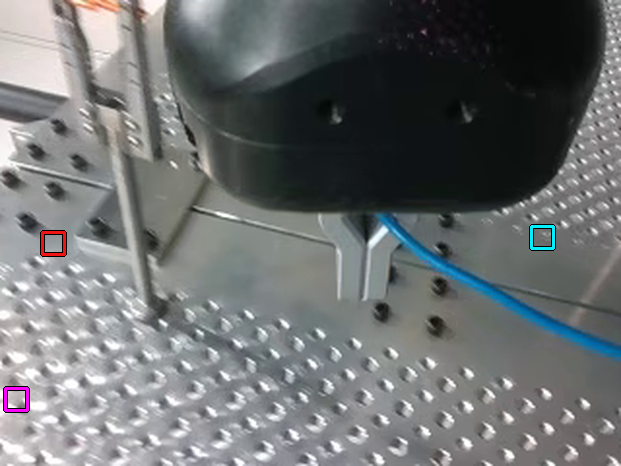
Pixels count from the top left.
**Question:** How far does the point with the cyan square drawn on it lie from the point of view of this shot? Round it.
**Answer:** Approx. 39cm.

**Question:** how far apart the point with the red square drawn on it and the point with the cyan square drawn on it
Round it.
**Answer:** Approx. 30cm.

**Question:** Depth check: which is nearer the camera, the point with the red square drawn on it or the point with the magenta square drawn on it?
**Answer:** The point with the magenta square drawn on it.

